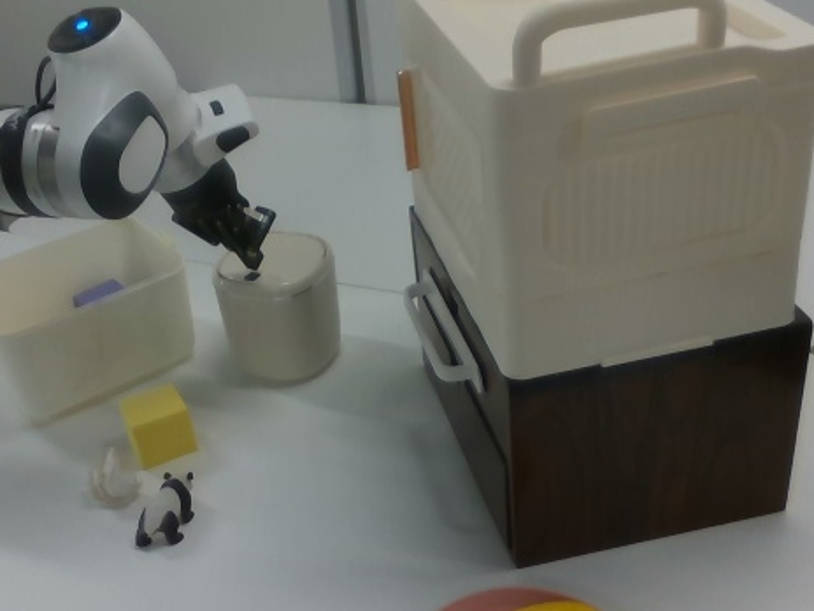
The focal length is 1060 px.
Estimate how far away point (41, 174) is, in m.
0.906
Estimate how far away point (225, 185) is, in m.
1.062
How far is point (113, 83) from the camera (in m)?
0.905
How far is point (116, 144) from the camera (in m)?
0.894
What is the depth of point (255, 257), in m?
1.169
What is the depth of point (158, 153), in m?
0.935
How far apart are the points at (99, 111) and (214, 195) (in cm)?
18.6
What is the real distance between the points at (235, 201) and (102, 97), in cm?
21.6
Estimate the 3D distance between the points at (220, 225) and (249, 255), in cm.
7.6
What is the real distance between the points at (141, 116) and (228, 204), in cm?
18.2
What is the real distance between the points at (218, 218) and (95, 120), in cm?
23.0
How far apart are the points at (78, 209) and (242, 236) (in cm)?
27.1
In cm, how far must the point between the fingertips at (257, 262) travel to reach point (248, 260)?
2.4
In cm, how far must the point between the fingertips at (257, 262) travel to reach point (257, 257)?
2.4
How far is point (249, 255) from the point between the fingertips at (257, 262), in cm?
2.7
